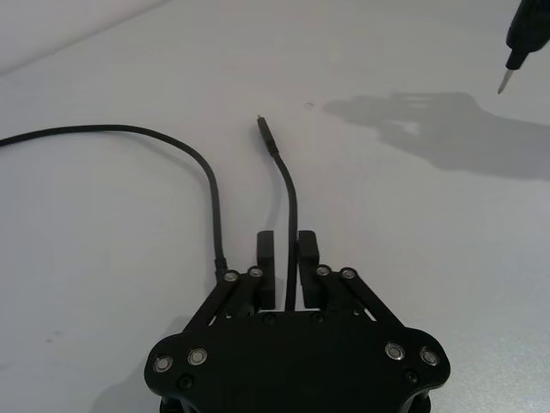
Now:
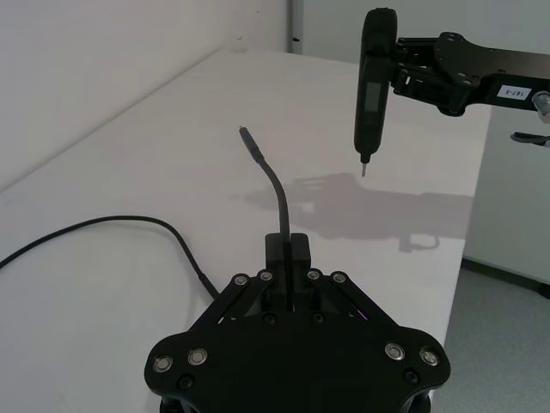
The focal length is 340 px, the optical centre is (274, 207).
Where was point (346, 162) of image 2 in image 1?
[459, 81]
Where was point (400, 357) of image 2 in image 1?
on the gripper
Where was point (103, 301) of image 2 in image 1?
[131, 211]
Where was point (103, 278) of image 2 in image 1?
[133, 183]
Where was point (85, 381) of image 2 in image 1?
[100, 312]
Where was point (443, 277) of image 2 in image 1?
out of view
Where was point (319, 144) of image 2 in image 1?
[419, 58]
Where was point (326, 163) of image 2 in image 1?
[430, 80]
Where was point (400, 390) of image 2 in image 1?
on the gripper
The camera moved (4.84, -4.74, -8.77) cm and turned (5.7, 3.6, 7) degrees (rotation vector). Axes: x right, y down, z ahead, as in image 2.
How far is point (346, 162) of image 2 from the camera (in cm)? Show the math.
Same point in image 1: (459, 81)
Lens distortion: small
Without the rotation = (459, 81) rotated by (-5.7, -3.6, -7) degrees = (413, 102)
Disparity in x = 413 − 346 = 67 px
Pixels from centre = 413 − 274 = 139 px
Depth = (focal length × move right − pixels from centre × move ahead) ÷ disparity = (340 × 4.84 − 139 × (-8.77)) ÷ 67 = (1645.6 − (-1219.03)) ÷ 67 = 2864.63 ÷ 67 = 42.8 cm
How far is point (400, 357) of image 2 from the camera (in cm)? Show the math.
Same point in image 1: it moves with the camera, so can't triangulate
Estimated depth ≈ 9.8 cm
